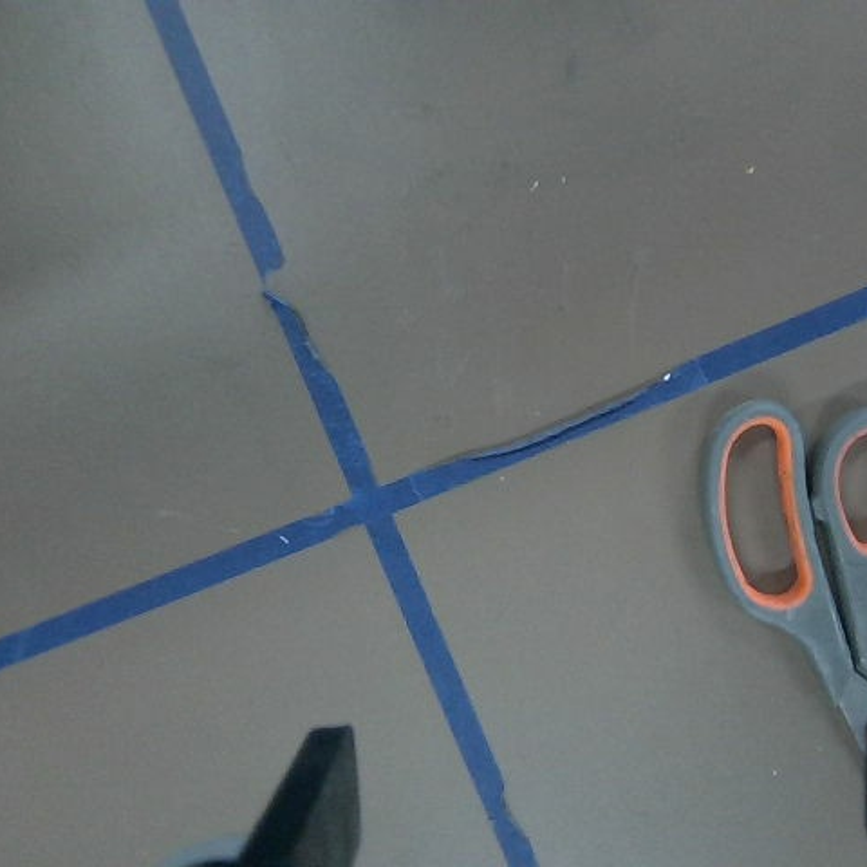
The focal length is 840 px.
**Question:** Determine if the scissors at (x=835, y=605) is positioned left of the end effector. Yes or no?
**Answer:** No.

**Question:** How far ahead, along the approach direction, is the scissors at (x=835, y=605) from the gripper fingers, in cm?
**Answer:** 11.8 cm ahead.

